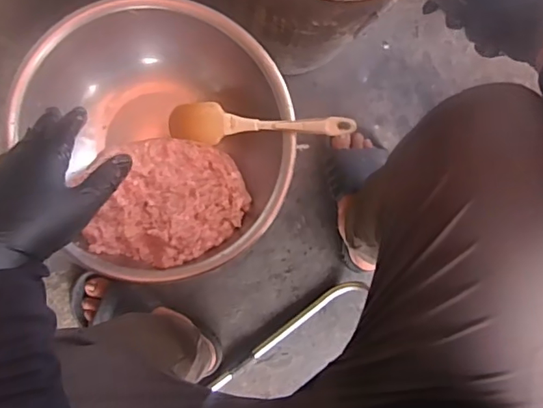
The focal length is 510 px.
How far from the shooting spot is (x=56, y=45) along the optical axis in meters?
0.55

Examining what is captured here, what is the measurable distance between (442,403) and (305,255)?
0.49 metres

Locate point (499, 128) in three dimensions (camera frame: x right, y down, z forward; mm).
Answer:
(196, -65, 441)

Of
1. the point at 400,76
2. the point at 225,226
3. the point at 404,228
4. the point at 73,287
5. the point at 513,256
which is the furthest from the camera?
the point at 400,76

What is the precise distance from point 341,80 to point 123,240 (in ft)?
1.81

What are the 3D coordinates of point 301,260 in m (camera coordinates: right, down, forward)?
(0.055, 0.104, 0.949)

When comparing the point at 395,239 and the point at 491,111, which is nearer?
the point at 491,111

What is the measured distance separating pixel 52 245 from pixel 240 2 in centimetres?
47.1

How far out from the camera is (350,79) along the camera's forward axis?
96.5cm

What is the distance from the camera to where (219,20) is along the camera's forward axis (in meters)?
0.57

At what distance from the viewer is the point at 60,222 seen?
1.263 ft

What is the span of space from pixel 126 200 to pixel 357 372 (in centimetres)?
31.3

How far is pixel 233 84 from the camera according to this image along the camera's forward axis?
0.59m

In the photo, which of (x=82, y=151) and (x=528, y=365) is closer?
(x=528, y=365)

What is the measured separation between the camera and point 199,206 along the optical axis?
59.0 cm

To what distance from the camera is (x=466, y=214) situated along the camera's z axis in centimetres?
44.7

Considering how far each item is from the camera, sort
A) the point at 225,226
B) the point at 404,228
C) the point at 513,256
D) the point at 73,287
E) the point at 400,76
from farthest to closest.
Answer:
the point at 400,76, the point at 73,287, the point at 225,226, the point at 404,228, the point at 513,256

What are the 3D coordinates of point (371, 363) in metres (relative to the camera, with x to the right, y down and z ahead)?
(0.100, 0.159, 0.515)

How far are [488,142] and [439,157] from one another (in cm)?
4.5

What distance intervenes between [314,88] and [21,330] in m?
0.71

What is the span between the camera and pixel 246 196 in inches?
24.11

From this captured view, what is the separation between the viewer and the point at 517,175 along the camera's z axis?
0.44 metres

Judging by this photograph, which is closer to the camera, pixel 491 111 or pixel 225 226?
pixel 491 111
